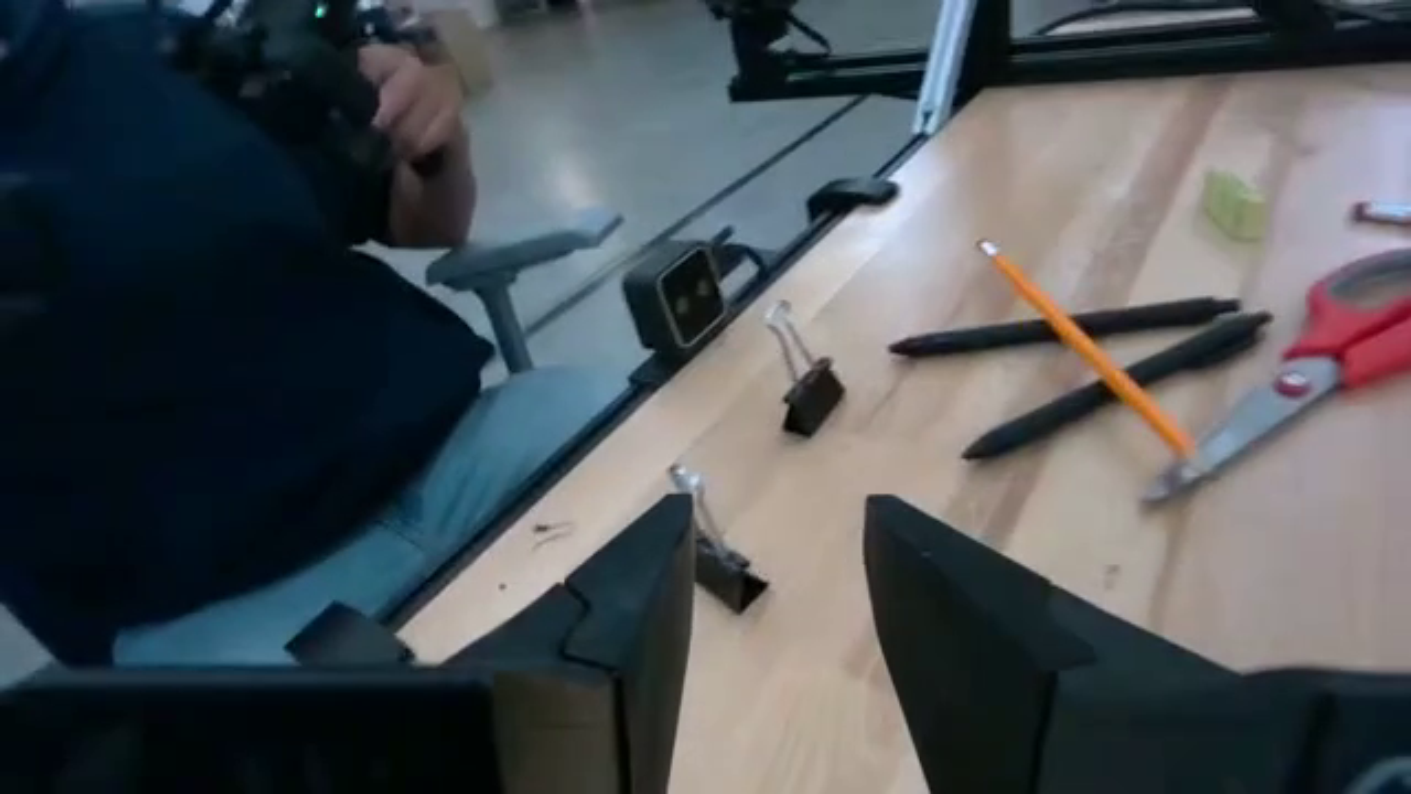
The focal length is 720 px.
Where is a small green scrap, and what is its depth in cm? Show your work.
Pixel: (1231, 201)
Edge pixels: (1234, 175), (1234, 239)
Size in pixels = 239 - 175 = 64 px
Actual size: about 3.3 cm
Distance from the camera = focal length * actual size / size in pixels = 720 * 3.3 / 64 = 37.1 cm
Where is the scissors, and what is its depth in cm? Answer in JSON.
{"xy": [1350, 351], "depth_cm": 26.0}
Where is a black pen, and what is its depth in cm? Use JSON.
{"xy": [1231, 334], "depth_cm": 28.4}
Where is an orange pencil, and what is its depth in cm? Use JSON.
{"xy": [1125, 387], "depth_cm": 26.3}
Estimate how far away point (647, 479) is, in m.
0.311
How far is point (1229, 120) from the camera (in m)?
0.458
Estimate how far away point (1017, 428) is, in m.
0.271
